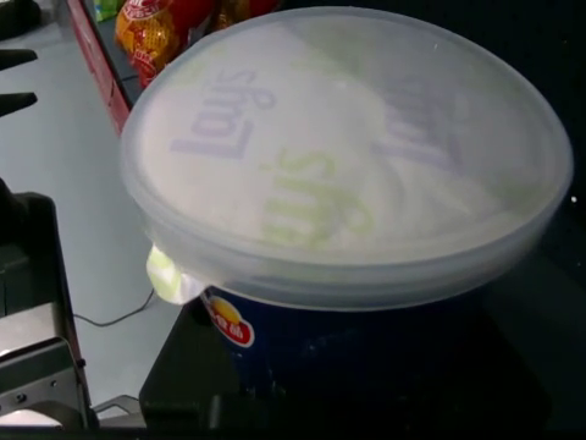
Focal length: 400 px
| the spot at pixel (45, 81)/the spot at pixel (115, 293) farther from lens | The spot at pixel (45, 81). |
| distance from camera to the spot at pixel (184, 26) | 0.58 m. |
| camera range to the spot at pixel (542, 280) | 0.38 m. |
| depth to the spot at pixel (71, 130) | 1.91 m. |
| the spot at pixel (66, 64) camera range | 2.30 m. |
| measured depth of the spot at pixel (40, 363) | 0.47 m. |
